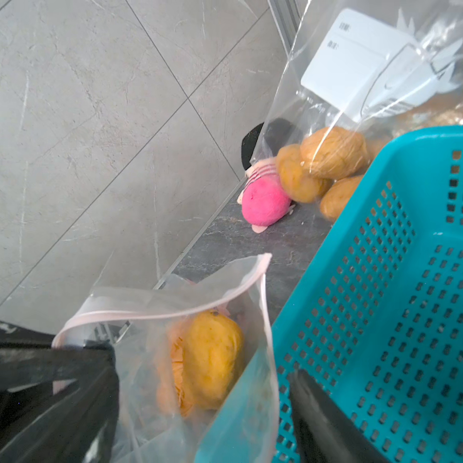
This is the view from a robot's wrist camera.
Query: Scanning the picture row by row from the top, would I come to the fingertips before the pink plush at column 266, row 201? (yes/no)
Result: No.
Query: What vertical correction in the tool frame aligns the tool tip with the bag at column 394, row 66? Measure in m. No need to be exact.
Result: Up: 0.11 m.
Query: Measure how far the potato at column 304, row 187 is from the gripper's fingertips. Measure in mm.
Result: Approx. 286 mm.
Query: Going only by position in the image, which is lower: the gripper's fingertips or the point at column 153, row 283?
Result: The gripper's fingertips.
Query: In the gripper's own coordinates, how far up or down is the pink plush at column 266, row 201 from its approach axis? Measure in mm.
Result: Down: 46 mm.
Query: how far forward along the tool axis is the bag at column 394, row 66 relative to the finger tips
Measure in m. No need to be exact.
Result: Approx. 0.20 m.
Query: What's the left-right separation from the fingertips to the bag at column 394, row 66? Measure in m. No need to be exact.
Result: Right: 0.16 m.
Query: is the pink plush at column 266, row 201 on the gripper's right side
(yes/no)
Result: Yes.
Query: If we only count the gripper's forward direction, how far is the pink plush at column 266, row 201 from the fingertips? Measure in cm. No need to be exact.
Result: Approx. 30 cm.
